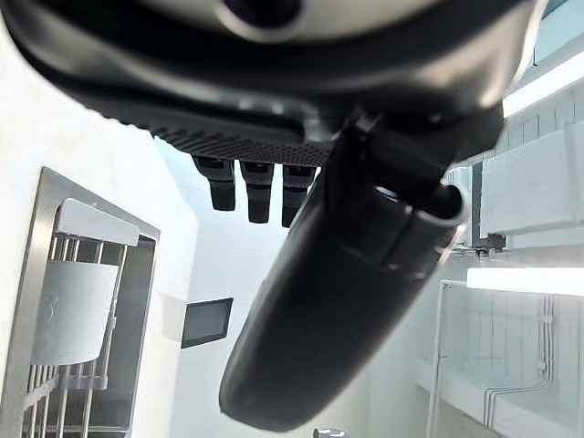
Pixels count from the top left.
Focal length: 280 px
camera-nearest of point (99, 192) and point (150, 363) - Point (99, 192).
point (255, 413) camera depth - 3.1 in.
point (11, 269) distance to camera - 8.0 in.
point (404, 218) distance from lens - 2.1 in.
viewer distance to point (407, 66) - 1.7 in.
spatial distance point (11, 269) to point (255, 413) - 9.5 in.
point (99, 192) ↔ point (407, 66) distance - 15.4 in.
